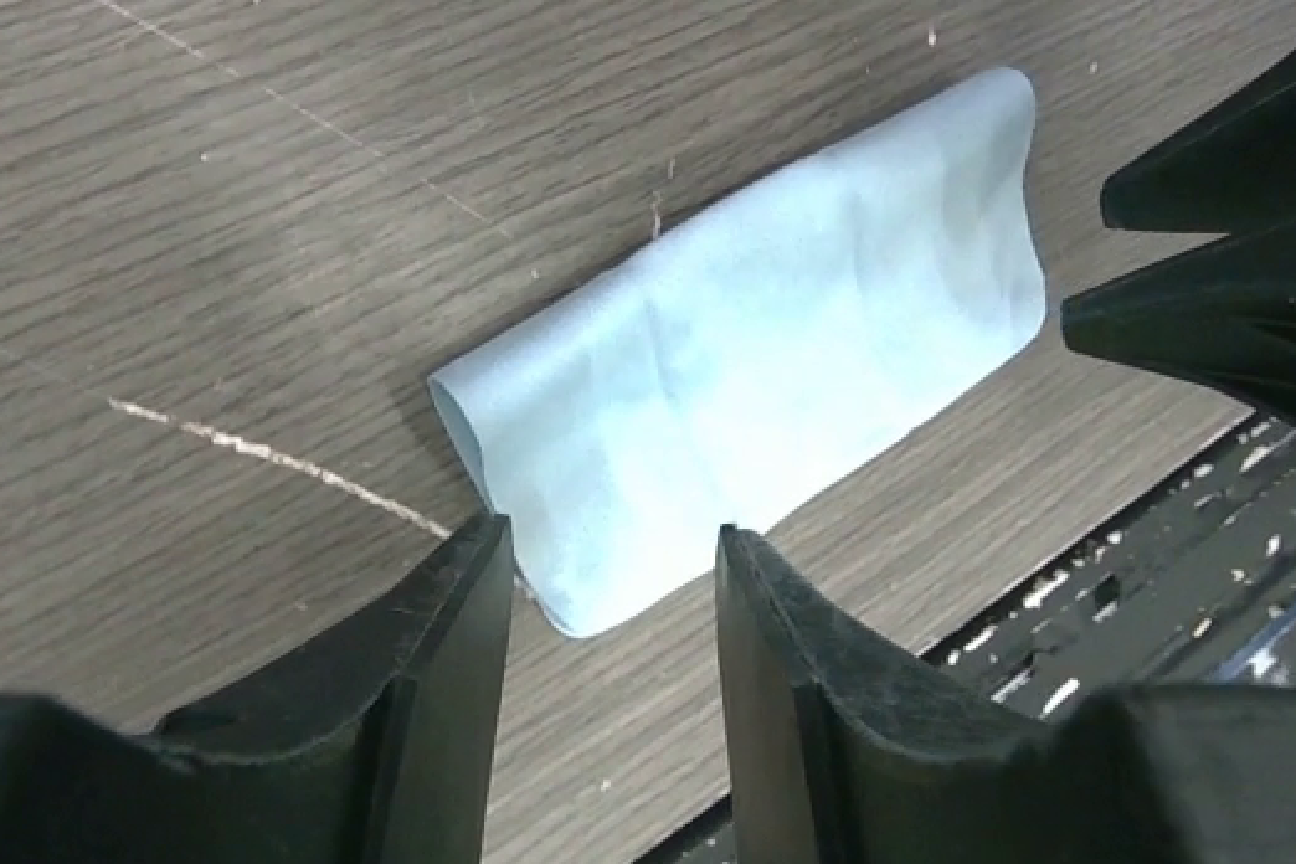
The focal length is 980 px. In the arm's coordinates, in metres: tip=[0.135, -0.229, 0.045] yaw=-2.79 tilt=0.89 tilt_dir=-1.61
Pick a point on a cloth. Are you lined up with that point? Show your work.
Cloth: pixel (775, 341)
Going straight down, the gripper lands at: (539, 511)
Gap right in the image ≈ 0.049 m
Gap up in the image ≈ 0.032 m
Image right, in the arm's axes = (cos(yaw), sin(yaw)) = (cos(-2.79), sin(-2.79)) = (-0.939, -0.344)
Image up, in the arm's axes = (-sin(yaw), cos(yaw)) = (0.344, -0.939)
Move = gap right × image right + gap up × image up = 0.049 × (-0.939, -0.344) + 0.032 × (0.344, -0.939) = (-0.035, -0.047) m
Goal = tip + move = (0.135, -0.229) + (-0.035, -0.047) = (0.100, -0.276) m
Length of the move = √((-0.035)² + (-0.047)²) = 0.059 m
Lined up (within 0.02 m)? 0.059 ≥ 0.02, so no
